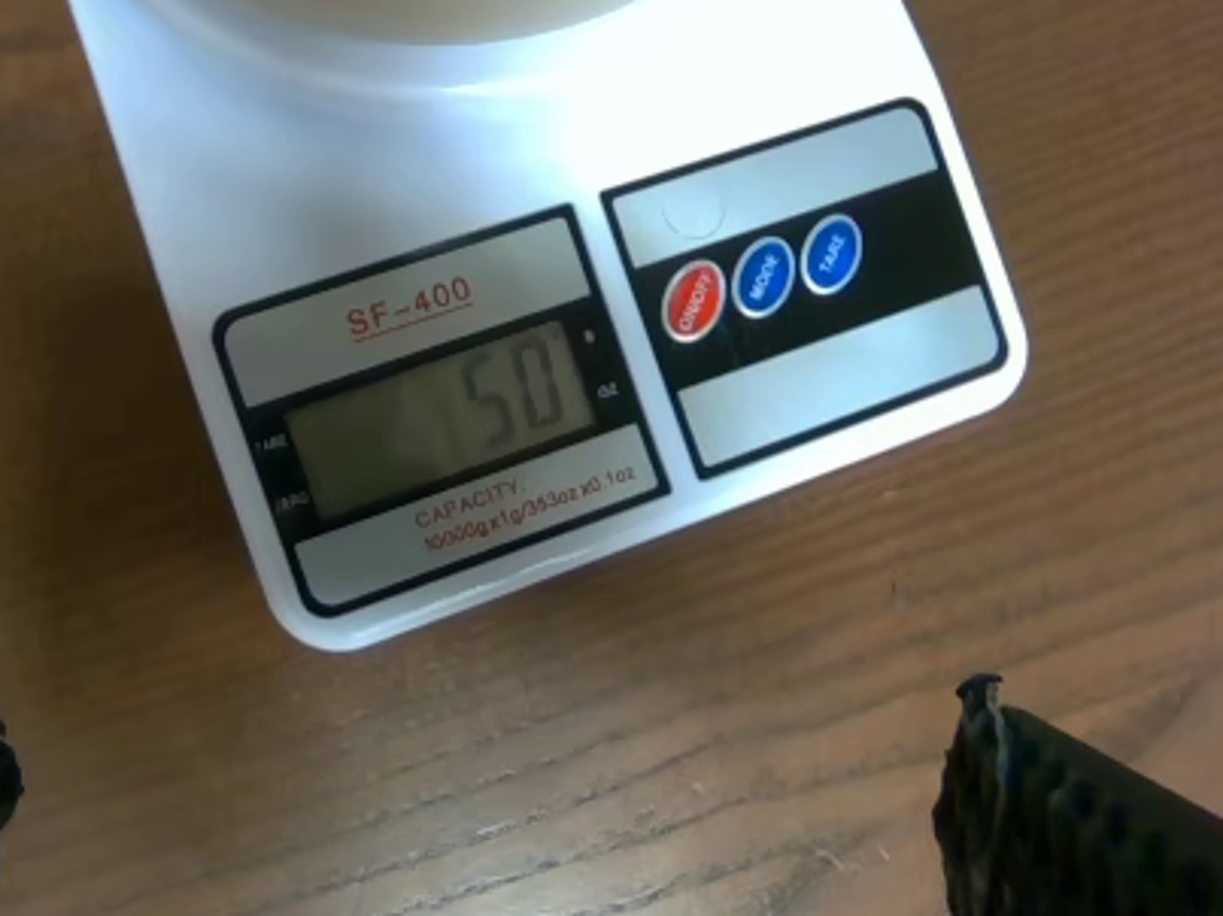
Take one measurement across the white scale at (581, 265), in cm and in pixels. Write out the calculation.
Physical size ≈ 14.7 cm
Edge pixels: (159, 280), (908, 21)
Apparent size = sqrt((908 - 159)^2 + (280 - 21)^2) = 793 px
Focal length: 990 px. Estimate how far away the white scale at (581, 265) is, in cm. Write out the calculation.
Distance = focal length * physical size / apparent size = 990 * 14.7 / 793 = 18.4 cm
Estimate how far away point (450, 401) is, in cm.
17.1
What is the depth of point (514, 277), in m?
0.174
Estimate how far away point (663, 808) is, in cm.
18.1
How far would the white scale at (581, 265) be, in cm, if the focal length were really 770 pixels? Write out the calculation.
Distance = focal length * physical size / apparent size = 770 * 14.7 / 793 = 14.3 cm
